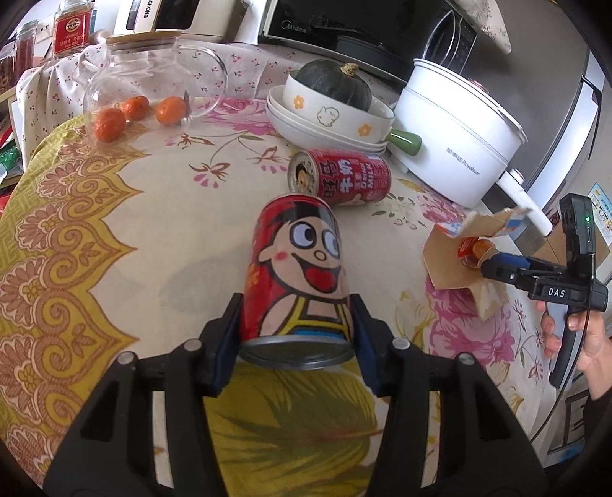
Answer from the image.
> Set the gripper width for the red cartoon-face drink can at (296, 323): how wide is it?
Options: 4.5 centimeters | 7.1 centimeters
4.5 centimeters
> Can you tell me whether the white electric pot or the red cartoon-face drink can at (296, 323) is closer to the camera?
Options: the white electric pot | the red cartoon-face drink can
the red cartoon-face drink can
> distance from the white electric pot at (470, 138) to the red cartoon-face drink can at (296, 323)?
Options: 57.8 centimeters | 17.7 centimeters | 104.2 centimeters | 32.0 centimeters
32.0 centimeters
